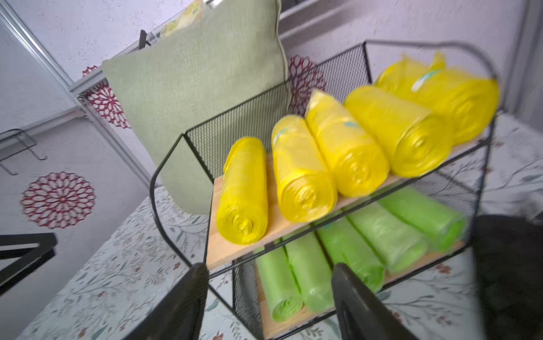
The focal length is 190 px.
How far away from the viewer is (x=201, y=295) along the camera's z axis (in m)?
0.090

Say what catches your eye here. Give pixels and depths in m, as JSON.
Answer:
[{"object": "shelf", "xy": [225, 253], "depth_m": 0.182}]

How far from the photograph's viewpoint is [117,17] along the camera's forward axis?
0.528 metres

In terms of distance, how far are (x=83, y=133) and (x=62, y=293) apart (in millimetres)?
490

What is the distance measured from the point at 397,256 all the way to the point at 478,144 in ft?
0.454

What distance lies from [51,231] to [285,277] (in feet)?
2.544

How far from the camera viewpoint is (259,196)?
172mm

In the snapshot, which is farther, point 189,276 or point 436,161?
point 436,161

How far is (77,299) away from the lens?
474 mm

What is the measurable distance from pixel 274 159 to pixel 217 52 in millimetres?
205

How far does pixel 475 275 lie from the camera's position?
229 millimetres

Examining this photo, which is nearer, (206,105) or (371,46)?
(206,105)

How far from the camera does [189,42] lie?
1.023 ft

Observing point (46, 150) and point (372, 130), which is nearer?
point (372, 130)

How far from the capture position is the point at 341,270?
90 millimetres

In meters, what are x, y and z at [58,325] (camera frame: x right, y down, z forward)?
(-0.478, 0.336, 0.430)

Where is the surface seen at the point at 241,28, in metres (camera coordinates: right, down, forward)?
(-0.041, -0.189, 0.279)

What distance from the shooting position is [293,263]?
10.46 inches
